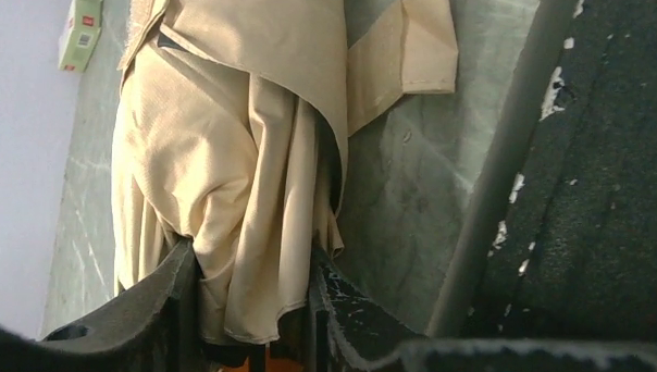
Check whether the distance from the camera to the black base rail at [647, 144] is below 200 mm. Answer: Yes
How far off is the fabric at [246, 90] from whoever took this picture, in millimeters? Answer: 113 mm
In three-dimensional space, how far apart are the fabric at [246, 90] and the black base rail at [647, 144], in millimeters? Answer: 80 mm
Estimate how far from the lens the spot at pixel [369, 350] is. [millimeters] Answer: 69 mm
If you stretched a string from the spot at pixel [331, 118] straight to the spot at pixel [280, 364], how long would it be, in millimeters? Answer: 63 mm
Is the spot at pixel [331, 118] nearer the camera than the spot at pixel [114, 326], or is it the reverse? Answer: The spot at pixel [114, 326]
